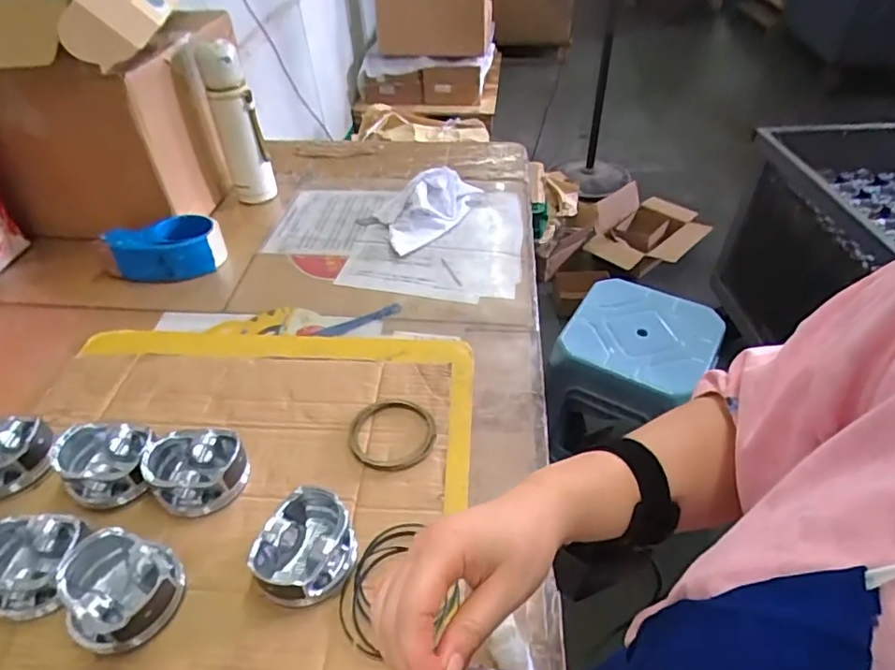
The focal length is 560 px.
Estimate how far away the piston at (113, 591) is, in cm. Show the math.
Edges: (56, 588), (185, 588)
True span ~ 10.5 cm
Apparent span = 185 - 56 = 129 px
Distance = focal length * true span / apparent span = 560 * 10.5 / 129 = 45.6 cm
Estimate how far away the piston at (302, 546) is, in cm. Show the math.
Edges: (343, 502), (266, 594)
True span ~ 10.3 cm
Apparent span = sqrt((343 - 266)**2 + (594 - 502)**2) = 120 px
Distance = focal length * true span / apparent span = 560 * 10.3 / 120 = 48.1 cm
